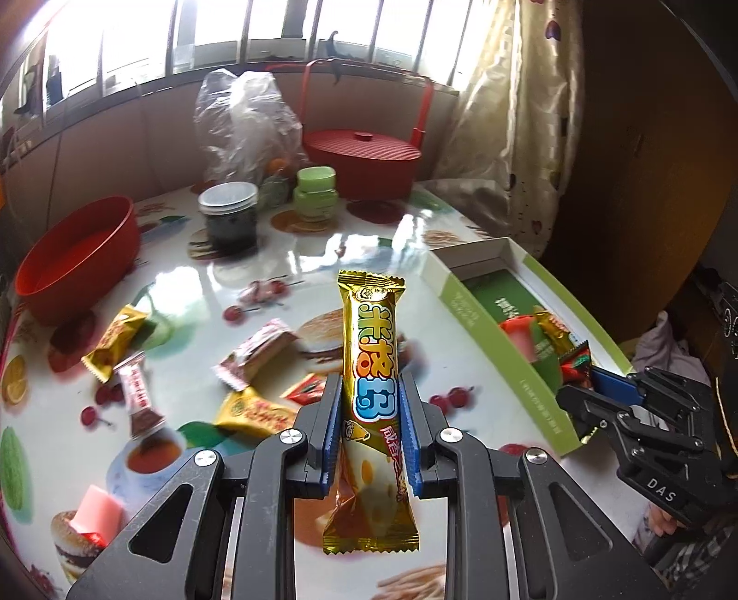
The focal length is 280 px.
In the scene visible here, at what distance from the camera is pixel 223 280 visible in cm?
26.8

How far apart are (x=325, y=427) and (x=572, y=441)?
0.212 metres

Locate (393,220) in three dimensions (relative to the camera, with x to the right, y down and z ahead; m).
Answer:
(0.040, -0.130, 0.399)

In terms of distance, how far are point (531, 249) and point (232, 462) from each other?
79.7 centimetres

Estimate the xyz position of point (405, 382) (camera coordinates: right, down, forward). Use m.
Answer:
(0.016, 0.029, 0.112)

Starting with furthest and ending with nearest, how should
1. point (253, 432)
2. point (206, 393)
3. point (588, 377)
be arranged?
point (206, 393), point (253, 432), point (588, 377)

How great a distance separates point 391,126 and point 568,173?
19.25 inches

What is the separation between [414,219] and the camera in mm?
413

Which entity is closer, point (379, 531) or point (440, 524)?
point (379, 531)

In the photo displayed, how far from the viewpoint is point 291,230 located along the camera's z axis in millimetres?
345

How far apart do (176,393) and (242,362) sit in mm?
64

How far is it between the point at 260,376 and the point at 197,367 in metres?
0.056

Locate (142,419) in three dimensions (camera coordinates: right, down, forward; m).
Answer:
(-0.161, 0.078, 0.145)

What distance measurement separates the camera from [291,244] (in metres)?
0.324

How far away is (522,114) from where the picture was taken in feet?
1.659

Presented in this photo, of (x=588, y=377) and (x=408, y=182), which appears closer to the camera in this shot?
(x=588, y=377)

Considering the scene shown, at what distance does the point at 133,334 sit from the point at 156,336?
25 mm

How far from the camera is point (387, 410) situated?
4.06 inches

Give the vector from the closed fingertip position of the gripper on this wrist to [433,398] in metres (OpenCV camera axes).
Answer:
(0.054, 0.036, 0.085)

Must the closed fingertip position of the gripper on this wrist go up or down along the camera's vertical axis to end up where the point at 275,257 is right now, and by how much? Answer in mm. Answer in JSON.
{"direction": "up", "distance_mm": 94}

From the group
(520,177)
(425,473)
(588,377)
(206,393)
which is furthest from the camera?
(520,177)

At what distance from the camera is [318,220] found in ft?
1.202

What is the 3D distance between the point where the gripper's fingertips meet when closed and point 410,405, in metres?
0.038

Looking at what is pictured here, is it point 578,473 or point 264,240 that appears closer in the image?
point 578,473

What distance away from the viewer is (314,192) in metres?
0.338

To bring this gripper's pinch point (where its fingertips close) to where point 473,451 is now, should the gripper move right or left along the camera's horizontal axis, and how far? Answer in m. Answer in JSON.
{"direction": "right", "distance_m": 0.031}

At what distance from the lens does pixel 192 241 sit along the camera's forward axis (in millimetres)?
306
